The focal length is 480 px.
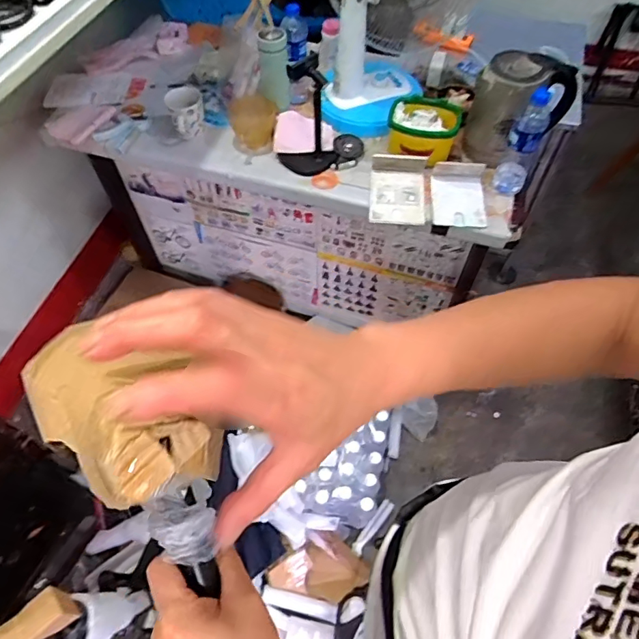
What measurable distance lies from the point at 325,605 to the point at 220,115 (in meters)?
1.327

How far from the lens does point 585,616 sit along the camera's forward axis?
0.244 metres

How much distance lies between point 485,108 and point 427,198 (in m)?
0.239

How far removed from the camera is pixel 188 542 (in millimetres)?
353

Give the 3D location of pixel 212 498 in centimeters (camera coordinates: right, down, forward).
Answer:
(-8.4, 14.1, 38.0)

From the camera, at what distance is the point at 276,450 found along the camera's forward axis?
0.907 ft

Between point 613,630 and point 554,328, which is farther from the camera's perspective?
point 554,328

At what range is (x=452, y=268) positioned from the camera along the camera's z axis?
1.364 metres

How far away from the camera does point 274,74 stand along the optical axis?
1.207m

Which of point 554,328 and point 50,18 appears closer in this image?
point 554,328

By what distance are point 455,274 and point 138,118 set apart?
0.940m

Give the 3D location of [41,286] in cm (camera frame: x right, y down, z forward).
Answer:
(-88.6, -10.5, 154.0)

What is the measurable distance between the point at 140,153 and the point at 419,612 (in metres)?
1.152

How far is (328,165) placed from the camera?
1135 millimetres

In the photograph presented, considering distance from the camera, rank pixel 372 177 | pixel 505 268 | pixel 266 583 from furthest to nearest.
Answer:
1. pixel 505 268
2. pixel 266 583
3. pixel 372 177

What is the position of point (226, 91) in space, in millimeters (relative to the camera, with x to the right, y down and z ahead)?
(-240, -593, 1256)

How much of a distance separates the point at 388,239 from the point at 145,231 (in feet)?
2.847

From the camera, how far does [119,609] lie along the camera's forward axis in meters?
0.869

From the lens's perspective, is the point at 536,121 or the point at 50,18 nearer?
the point at 50,18

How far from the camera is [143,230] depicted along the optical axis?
5.518 ft

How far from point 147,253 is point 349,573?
1.259 m

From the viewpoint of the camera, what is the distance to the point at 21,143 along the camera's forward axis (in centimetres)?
129.9

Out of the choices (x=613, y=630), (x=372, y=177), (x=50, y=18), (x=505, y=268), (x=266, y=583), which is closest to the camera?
(x=613, y=630)
